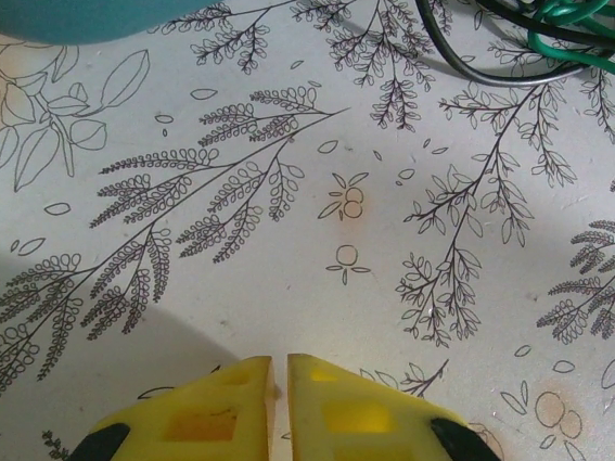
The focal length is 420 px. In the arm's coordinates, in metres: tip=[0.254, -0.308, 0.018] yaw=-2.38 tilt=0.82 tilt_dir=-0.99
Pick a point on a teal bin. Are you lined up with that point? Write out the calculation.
Teal bin: pixel (49, 2)
Spot straight below the gripper: (277, 377)
Gap right in the image ≈ -0.053 m
Gap up in the image ≈ 0.075 m
Image right, in the arm's axes = (cos(yaw), sin(yaw)) = (cos(-2.38), sin(-2.38)) = (-0.724, -0.690)
Image up, in the arm's axes = (-sin(yaw), cos(yaw)) = (0.690, -0.724)
Move = gap right · image right + gap up · image up = -0.053 · (-0.724, -0.690) + 0.075 · (0.690, -0.724) = (0.090, -0.018) m
New position = tip + move = (0.254, -0.308) + (0.090, -0.018) = (0.344, -0.326) m
Distance to move = √(0.090² + (-0.018)²) = 0.092 m
Lined up (within 0.02 m)? 0.092 ≥ 0.02, so no
